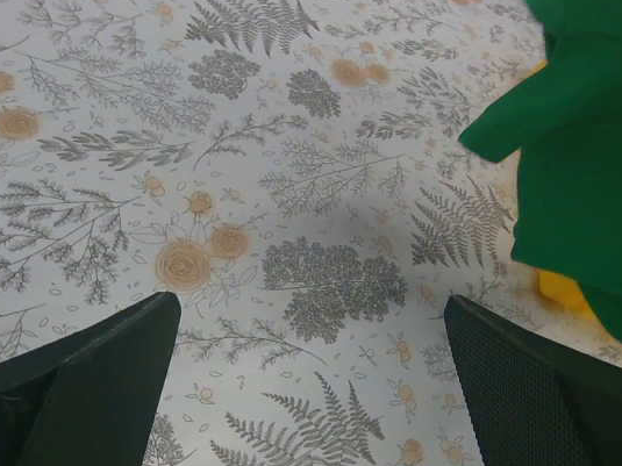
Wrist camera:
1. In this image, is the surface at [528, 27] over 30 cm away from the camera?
Yes
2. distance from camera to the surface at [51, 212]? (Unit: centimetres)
31.5
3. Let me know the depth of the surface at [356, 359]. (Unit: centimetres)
35.2
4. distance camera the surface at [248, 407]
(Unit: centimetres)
30.6
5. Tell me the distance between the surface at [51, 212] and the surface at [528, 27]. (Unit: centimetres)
71.4
